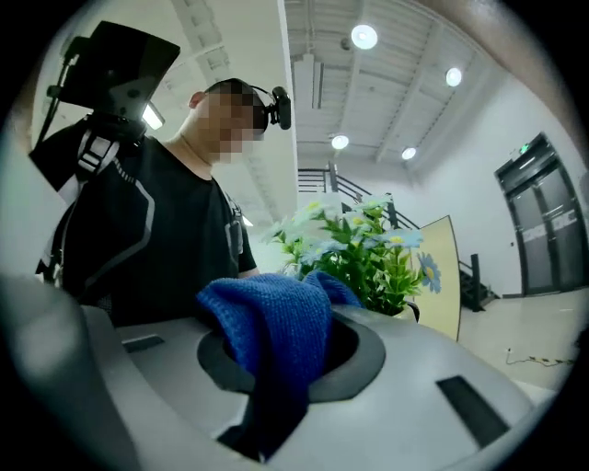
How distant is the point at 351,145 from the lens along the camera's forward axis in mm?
4915

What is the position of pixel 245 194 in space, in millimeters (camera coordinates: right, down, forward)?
(-1118, -829, 2970)

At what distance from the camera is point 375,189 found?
4748mm

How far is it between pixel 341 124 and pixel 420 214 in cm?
448.2

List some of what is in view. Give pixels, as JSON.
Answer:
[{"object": "blue knitted cloth", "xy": [271, 327]}]

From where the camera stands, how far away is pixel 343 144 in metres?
3.902

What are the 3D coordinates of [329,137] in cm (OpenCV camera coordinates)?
(118.1, -318.0, 411.2)

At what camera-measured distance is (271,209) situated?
3.641m

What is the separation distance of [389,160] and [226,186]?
6.709 meters

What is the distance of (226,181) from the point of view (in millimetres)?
2541

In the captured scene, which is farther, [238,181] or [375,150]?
[375,150]

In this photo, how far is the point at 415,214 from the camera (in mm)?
4345

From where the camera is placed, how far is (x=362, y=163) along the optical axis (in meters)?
5.169

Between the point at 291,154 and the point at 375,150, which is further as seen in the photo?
the point at 375,150

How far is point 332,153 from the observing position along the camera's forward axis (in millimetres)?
5390

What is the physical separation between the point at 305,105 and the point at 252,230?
4.456 meters

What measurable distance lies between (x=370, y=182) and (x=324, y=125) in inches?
108.13
